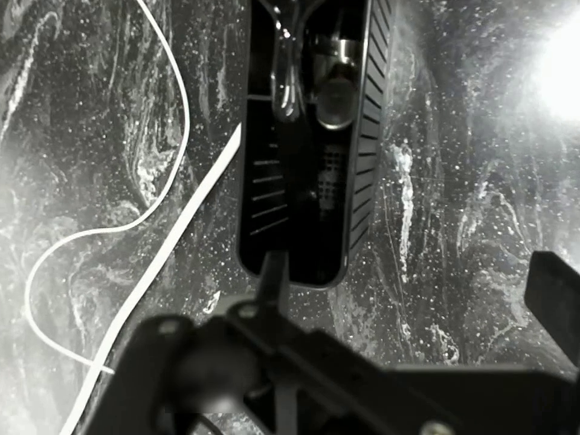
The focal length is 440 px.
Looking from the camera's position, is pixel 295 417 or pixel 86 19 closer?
pixel 295 417

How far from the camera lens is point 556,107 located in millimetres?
279

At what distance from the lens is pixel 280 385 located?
3.79 inches

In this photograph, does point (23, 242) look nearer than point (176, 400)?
No

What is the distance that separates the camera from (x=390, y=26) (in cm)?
31.0

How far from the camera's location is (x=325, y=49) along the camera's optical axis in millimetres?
238

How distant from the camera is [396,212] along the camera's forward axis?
1.067 ft

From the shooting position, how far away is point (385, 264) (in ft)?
1.095

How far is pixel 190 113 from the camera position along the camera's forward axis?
0.377 metres

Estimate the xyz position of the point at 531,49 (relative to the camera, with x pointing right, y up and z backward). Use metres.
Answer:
(0.158, 0.110, -0.280)

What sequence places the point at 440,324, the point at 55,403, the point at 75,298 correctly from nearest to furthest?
the point at 440,324, the point at 75,298, the point at 55,403

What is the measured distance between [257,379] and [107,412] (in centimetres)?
4.1

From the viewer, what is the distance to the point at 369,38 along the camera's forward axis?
21.7cm

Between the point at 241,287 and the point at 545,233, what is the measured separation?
0.238 m

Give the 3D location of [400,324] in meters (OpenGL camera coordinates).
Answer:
(0.086, -0.082, -0.336)

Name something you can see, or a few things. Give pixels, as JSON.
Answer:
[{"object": "white cable", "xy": [174, 233]}]

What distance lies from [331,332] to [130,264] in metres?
0.196

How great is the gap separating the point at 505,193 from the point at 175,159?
26.5 cm
